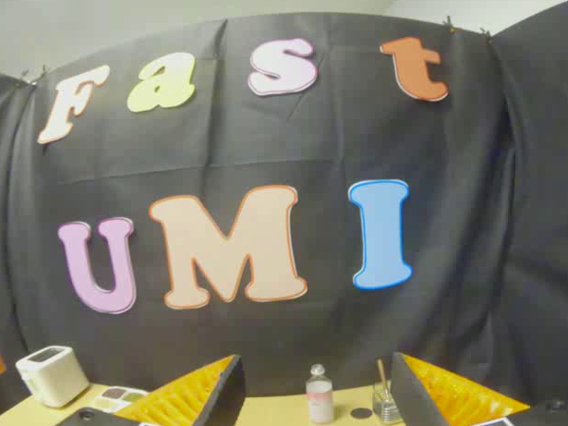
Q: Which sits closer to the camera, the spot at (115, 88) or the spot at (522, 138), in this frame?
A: The spot at (522, 138).
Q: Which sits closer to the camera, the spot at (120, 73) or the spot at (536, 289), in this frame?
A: The spot at (536, 289).
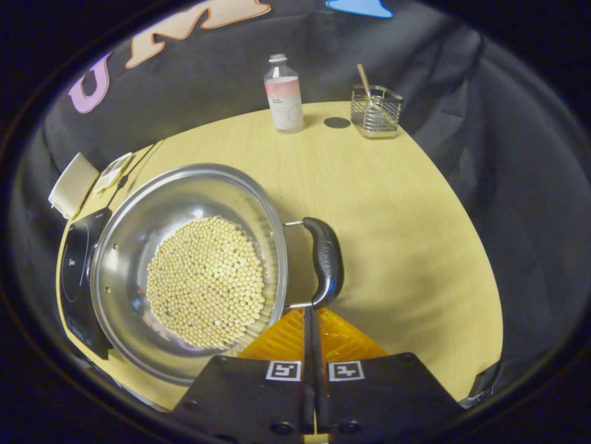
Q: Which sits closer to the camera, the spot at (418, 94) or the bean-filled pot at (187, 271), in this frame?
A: The bean-filled pot at (187, 271).
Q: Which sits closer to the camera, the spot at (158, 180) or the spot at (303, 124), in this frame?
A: The spot at (158, 180).
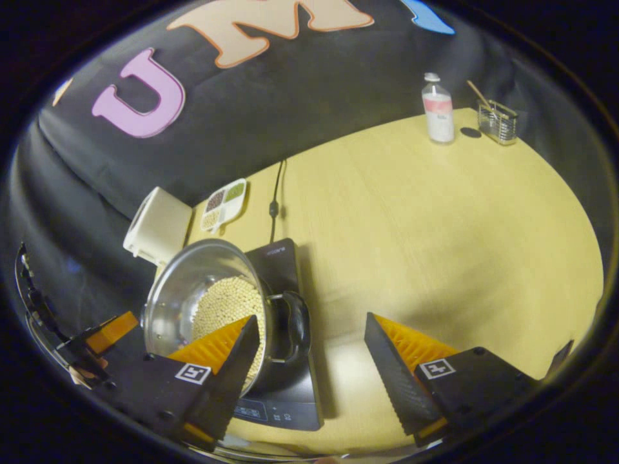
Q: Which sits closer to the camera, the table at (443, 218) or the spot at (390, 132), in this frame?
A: The table at (443, 218).
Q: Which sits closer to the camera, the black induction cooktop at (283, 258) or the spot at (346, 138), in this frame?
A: The black induction cooktop at (283, 258).
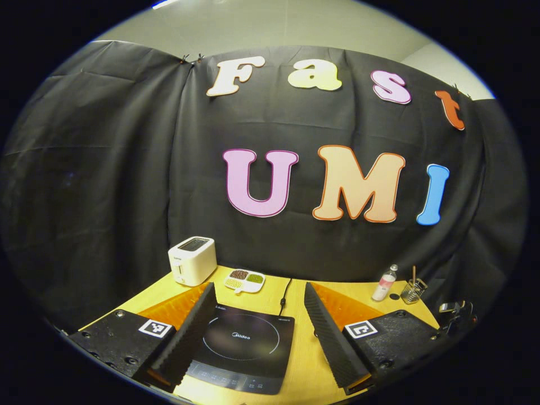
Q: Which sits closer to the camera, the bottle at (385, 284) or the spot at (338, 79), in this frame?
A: The bottle at (385, 284).
